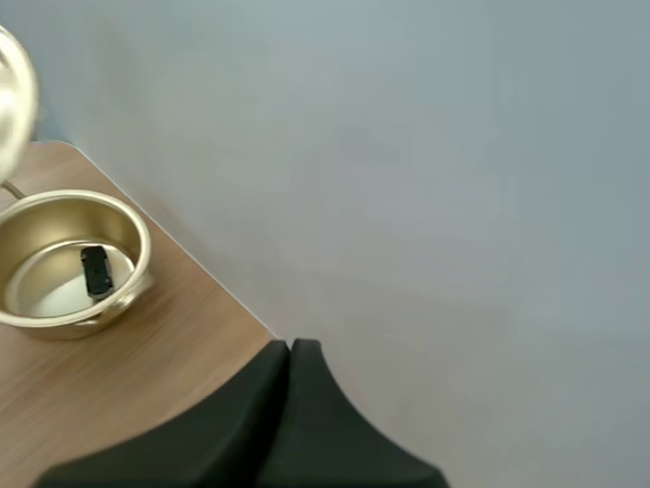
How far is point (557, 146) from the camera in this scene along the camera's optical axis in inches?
7.54

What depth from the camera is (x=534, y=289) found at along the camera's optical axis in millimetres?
240

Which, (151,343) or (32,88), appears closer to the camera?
(32,88)

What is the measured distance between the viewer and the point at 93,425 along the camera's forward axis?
1.389 feet

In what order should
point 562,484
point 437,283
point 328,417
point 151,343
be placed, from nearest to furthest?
point 328,417
point 437,283
point 562,484
point 151,343

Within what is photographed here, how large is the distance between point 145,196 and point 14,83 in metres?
0.270

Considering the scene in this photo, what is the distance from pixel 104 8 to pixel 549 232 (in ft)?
1.373

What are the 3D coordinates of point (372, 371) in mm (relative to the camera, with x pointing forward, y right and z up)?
(410, 45, -118)

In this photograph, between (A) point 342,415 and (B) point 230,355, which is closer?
(A) point 342,415

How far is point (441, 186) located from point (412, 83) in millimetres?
59

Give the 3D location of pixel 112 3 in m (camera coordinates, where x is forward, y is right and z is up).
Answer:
(0.387, -0.186, 0.210)

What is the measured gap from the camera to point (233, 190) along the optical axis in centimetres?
41.3

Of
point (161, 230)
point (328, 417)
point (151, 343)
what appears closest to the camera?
point (328, 417)

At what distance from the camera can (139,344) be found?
1.570ft

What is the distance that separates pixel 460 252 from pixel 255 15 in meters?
0.194

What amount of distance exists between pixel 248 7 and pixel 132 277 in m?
0.273

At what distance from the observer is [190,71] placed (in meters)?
0.357

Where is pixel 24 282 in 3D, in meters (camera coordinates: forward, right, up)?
(0.451, -0.301, -0.038)

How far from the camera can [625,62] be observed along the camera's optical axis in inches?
6.23

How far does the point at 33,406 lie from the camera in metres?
0.424

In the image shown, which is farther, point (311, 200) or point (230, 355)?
point (230, 355)

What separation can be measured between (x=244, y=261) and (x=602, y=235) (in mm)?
351

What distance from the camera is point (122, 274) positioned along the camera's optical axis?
475mm
